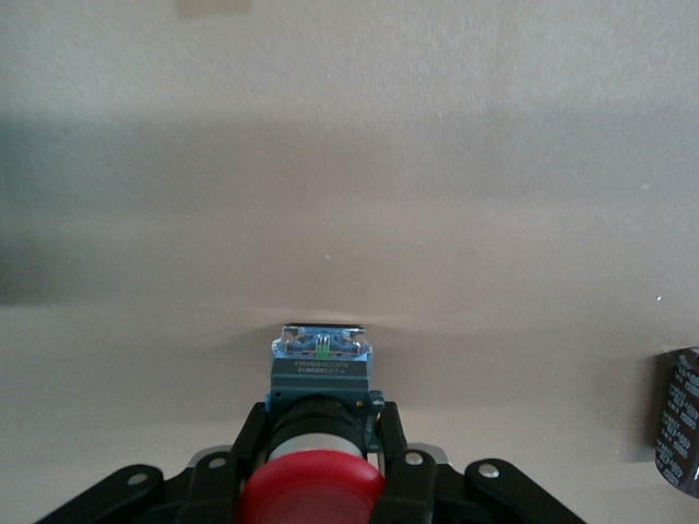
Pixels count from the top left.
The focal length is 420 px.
Give the depth of pixel (74, 281) relative to the camera.
Around 16 cm
Give the depth of pixel (160, 464) relative to the camera.
Around 19 cm
Give the depth of pixel (407, 364) relative to the camera.
Around 18 cm
Give the depth of pixel (411, 42) relative to the camera.
Around 14 cm
Give the depth of pixel (383, 451) relative to the camera.
Around 13 cm
Give the depth of pixel (501, 116) relative to the camera.
Around 15 cm
Please compute the straight-line distance between pixel (407, 364) and pixel (501, 116).
Around 10 cm
